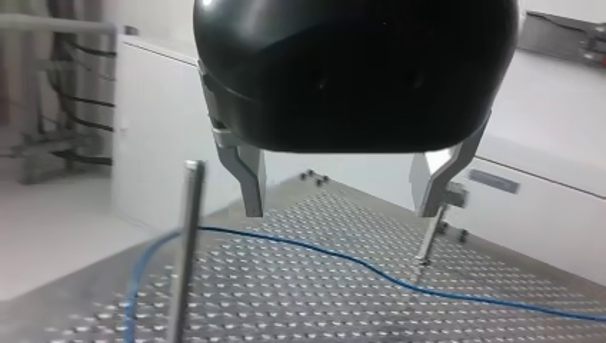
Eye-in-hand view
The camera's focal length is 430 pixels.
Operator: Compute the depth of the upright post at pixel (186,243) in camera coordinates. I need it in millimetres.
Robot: I'd estimate 288 mm.
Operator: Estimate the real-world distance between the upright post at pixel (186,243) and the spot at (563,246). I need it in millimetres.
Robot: About 1011 mm.
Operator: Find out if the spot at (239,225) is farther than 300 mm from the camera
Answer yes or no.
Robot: yes
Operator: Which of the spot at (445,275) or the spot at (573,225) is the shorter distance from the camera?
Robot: The spot at (445,275) is closer to the camera.
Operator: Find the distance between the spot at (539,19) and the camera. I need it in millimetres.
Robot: Close to 1139 mm.
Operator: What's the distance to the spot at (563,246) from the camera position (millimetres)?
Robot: About 1026 mm.
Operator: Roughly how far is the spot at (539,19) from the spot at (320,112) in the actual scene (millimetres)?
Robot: Roughly 1285 mm in a straight line.
